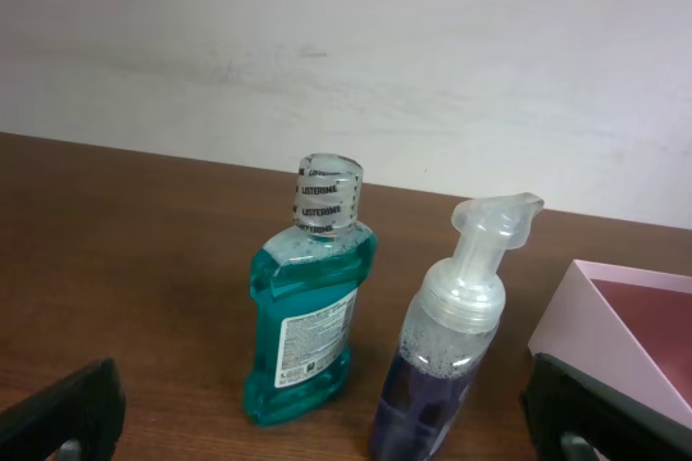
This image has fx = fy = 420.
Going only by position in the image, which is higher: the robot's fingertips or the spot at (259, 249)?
the spot at (259, 249)
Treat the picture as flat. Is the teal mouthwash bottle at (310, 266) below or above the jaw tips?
above
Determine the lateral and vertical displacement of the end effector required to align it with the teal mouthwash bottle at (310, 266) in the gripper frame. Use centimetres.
left 1; down 3
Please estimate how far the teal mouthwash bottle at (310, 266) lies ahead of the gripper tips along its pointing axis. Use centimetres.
11
